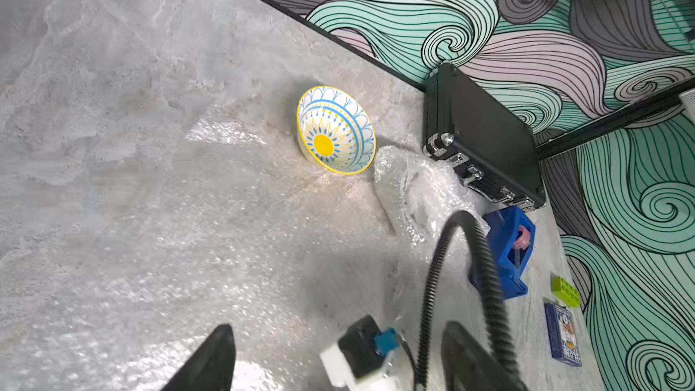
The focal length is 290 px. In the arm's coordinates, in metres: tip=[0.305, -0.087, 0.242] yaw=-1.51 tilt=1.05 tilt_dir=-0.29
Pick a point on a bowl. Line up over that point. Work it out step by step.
Bowl: at (336, 134)
Where the gripper would land: (211, 328)
Offset right in the picture ~ 0.129 m
Offset up in the picture ~ 0.243 m
Picture right, in the arm's axes = (cos(yaw), sin(yaw)) = (cos(-1.51), sin(-1.51)) = (0.061, -0.998)
Picture up, in the arm's axes = (-sin(yaw), cos(yaw)) = (0.998, 0.061)
Move = offset right * picture right + offset up * picture up = 0.129 * (0.061, -0.998) + 0.243 * (0.998, 0.061) = (0.250, -0.114) m
Target = tip + move = (0.305, -0.087) + (0.250, -0.114) = (0.555, -0.201) m
Length of the move = sqrt(0.250**2 + (-0.114)**2) = 0.275 m
Lined up to begin with (within 0.02 m)? 0.275 >= 0.02, so no
